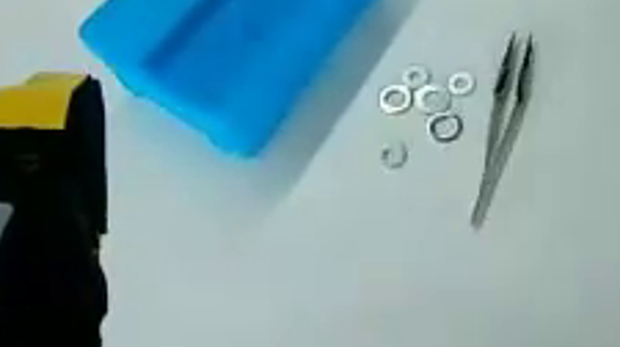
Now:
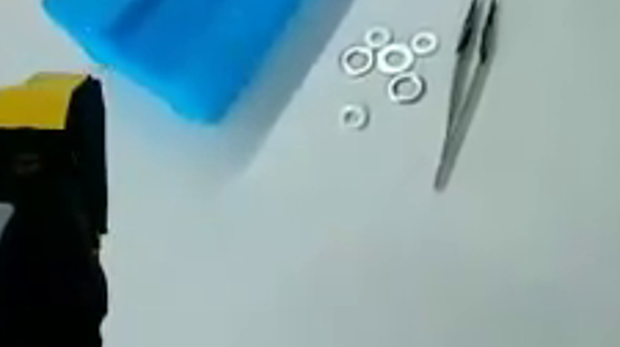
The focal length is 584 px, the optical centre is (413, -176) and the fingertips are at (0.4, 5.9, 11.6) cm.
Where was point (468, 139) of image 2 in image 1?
[503, 179]
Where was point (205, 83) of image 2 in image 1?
[243, 118]
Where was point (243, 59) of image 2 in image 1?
[282, 95]
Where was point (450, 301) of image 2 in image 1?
[483, 334]
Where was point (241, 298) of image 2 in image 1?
[276, 327]
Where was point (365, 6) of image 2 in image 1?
[402, 46]
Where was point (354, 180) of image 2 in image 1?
[389, 216]
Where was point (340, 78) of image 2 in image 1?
[378, 116]
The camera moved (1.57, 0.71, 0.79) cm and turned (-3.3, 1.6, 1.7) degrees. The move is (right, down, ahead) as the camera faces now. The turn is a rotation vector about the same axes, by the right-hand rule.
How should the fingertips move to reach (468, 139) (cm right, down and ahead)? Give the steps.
Same point in image 1: (503, 179)
Lens distortion: too large to triangulate
Depth ≈ 24.9 cm
Right of the camera ≈ 2.6 cm
Down from the camera ≈ 15.0 cm
From the fingertips = (right, down, depth) − fingertips = (2.6, 15.0, 24.9) − (0.4, 5.9, 11.6) = (2.2, 9.1, 13.3) cm
Between the fingers? no
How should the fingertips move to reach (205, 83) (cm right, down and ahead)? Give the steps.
Same point in image 1: (243, 118)
Lens distortion: too large to triangulate
Depth ≈ 25.4 cm
Right of the camera ≈ -10.3 cm
Down from the camera ≈ 12.8 cm
From the fingertips = (right, down, depth) − fingertips = (-10.3, 12.8, 25.4) − (0.4, 5.9, 11.6) = (-10.7, 6.9, 13.8) cm
Between the fingers? no
